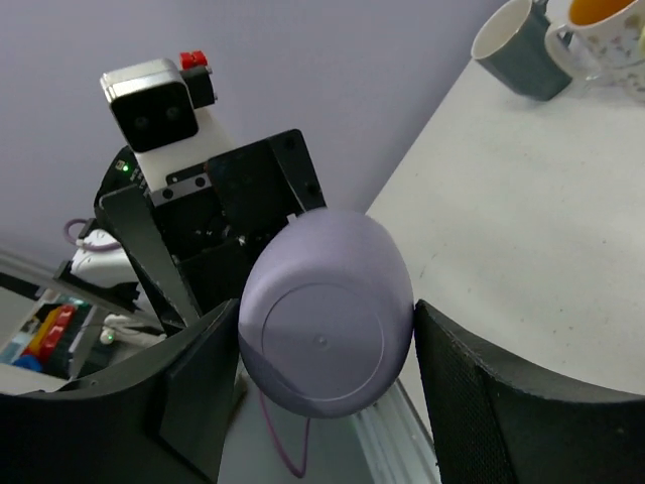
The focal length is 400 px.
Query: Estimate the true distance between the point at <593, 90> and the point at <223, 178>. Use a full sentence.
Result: The distance of the point at <593, 90> from the point at <223, 178> is about 458 mm.
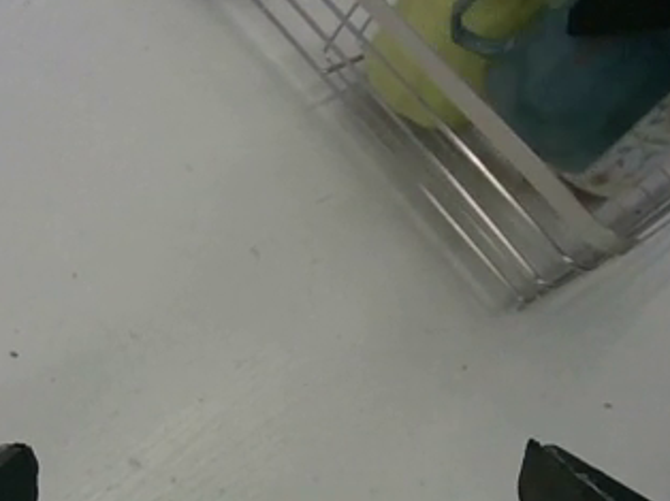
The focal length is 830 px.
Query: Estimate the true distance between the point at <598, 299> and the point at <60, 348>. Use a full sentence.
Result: The distance of the point at <598, 299> from the point at <60, 348> is about 341 mm.
